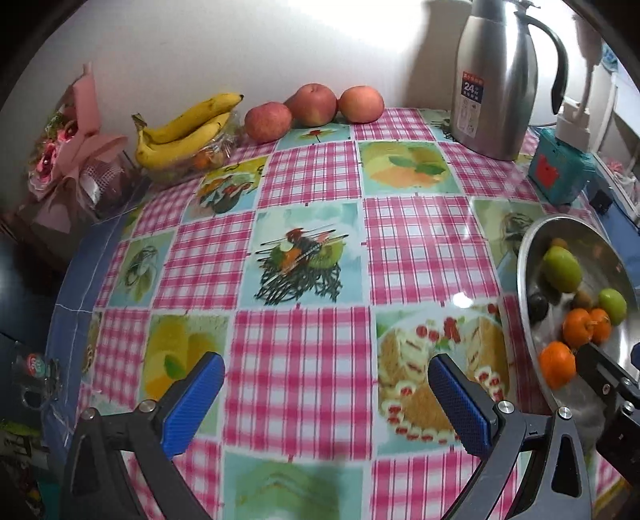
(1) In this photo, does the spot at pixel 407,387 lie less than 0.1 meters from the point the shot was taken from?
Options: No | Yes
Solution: No
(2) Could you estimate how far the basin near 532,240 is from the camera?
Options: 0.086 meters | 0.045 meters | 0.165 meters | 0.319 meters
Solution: 0.165 meters
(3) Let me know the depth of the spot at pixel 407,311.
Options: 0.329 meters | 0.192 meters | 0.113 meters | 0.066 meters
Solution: 0.192 meters
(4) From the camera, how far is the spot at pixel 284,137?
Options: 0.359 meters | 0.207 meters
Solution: 0.359 meters
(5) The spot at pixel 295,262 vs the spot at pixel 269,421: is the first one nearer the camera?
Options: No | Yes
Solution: No
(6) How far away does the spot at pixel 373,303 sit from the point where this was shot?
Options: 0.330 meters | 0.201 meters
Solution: 0.201 meters
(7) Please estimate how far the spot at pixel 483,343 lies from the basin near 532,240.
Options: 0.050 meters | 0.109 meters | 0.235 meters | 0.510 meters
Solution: 0.109 meters
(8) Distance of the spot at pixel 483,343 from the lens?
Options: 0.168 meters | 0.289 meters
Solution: 0.168 meters
